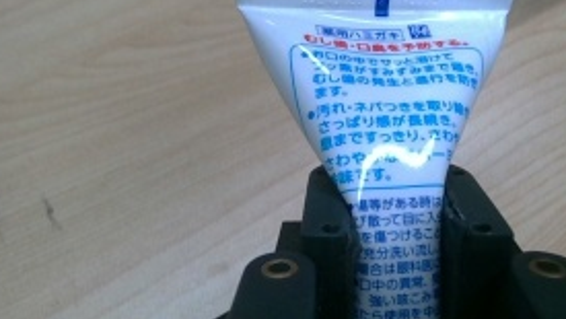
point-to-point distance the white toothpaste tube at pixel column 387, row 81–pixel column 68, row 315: 165 millimetres
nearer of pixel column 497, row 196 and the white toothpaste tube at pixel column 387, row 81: the white toothpaste tube at pixel column 387, row 81
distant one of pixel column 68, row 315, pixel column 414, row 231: pixel column 68, row 315
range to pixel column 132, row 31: 239 millimetres
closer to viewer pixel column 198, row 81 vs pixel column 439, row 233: pixel column 439, row 233
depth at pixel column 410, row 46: 94 millimetres
